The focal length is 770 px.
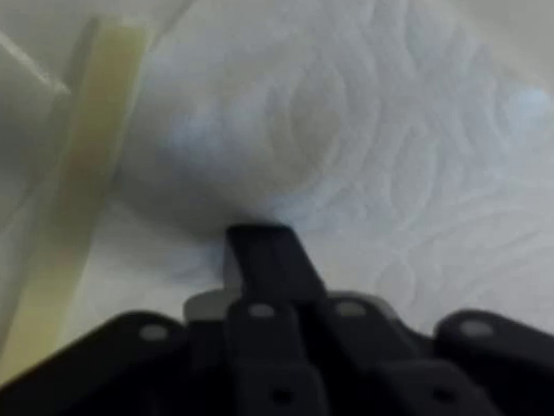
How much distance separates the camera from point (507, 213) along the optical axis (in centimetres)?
17.9

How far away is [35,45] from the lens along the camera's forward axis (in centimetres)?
13.2

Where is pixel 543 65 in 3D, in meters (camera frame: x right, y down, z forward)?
(0.049, -0.027, 0.157)

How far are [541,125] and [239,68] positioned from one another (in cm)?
6.3

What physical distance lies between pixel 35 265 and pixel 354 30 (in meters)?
0.08

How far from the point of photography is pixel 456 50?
0.492 feet

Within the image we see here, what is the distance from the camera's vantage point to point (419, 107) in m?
0.16

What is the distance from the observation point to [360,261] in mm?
181

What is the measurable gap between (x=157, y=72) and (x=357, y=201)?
2.10 inches

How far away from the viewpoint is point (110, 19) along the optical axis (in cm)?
13.1

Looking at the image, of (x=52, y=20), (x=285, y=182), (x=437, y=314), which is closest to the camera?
(x=52, y=20)

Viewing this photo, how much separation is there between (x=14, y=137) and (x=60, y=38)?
0.02 metres

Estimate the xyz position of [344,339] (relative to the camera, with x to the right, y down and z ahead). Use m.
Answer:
(0.010, 0.020, 0.124)

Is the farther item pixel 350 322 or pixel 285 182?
pixel 285 182

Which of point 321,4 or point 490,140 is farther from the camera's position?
point 490,140

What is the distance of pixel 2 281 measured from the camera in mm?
170

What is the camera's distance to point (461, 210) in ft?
0.58

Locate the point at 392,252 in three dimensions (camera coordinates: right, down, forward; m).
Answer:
(0.025, 0.010, 0.180)

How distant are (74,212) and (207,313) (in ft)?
0.12

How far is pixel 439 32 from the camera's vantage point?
5.78 inches

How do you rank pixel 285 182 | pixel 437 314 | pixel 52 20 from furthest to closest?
pixel 437 314, pixel 285 182, pixel 52 20
